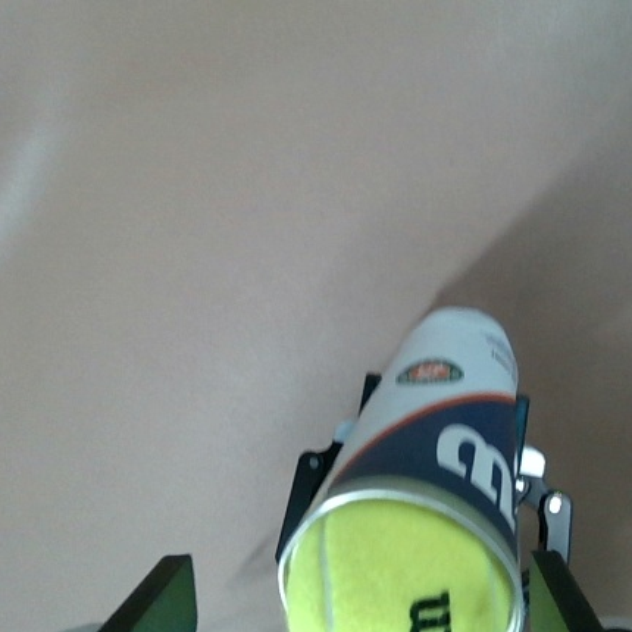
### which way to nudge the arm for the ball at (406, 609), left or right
Right.

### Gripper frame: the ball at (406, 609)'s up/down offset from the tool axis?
Down: 0.007m.

